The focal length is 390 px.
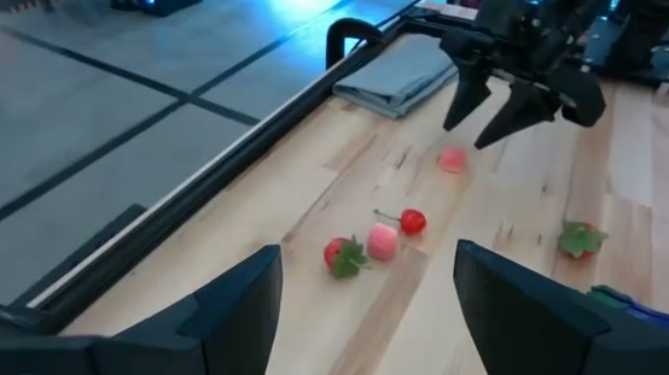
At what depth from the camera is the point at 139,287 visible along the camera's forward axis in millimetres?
331

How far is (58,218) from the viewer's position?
1508 mm

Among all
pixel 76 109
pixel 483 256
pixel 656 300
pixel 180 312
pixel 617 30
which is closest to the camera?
pixel 180 312

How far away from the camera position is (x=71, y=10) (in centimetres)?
319.4

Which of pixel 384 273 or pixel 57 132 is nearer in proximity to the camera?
pixel 384 273

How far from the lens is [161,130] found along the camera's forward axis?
76.60 inches

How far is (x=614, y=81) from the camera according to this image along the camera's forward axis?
606mm

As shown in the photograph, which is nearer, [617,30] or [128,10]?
[617,30]

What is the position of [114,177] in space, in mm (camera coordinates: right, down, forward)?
(-962, -42, 1689)

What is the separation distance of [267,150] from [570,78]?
0.320 metres

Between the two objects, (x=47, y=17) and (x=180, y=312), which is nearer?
(x=180, y=312)

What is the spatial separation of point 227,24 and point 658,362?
3.293 metres

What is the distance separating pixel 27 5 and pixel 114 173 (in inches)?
105.86

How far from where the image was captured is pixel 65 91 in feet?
7.352

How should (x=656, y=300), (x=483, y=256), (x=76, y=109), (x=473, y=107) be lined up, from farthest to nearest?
(x=76, y=109)
(x=473, y=107)
(x=656, y=300)
(x=483, y=256)

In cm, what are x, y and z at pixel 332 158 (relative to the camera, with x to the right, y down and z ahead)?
(-0.2, -3.4, 46.2)

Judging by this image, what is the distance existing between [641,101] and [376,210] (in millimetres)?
457

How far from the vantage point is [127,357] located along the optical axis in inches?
1.59

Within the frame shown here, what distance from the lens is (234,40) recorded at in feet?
9.061

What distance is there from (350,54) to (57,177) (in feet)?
5.395

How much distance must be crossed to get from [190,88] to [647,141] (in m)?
2.223

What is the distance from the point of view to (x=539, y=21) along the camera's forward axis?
1.197ft

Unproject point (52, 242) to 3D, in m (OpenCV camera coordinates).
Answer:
(-1.044, 0.206, 1.421)
